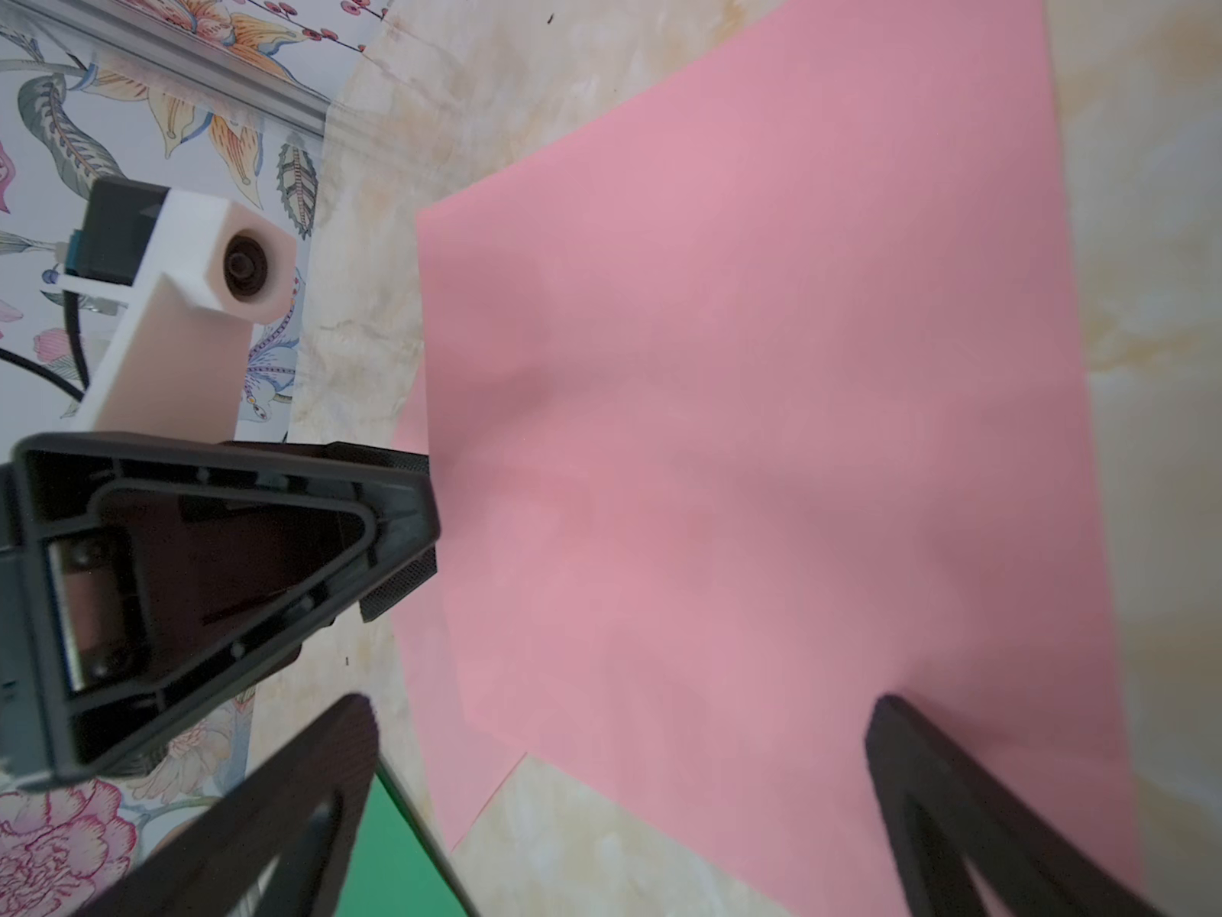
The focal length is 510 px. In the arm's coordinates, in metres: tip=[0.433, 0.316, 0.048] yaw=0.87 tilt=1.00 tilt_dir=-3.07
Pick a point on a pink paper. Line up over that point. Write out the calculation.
Pink paper: pixel (763, 431)
Going straight down, the gripper lands at: (737, 695)
Gap right in the picture ≈ 0.011 m
Gap up in the picture ≈ 0.057 m
Picture right, in the arm's axes = (cos(yaw), sin(yaw)) = (cos(0.87), sin(0.87)) = (0.645, 0.764)
Picture up, in the arm's axes = (-sin(yaw), cos(yaw)) = (-0.764, 0.645)
Move = gap right × picture right + gap up × picture up = 0.011 × (0.645, 0.764) + 0.057 × (-0.764, 0.645) = (-0.036, 0.045) m
New position = tip + move = (0.433, 0.316) + (-0.036, 0.045) = (0.397, 0.361) m
Distance to move = √((-0.036)² + 0.045²) = 0.058 m
Lined up before moving (within 0.02 m)? 0.058 ≥ 0.02, so no
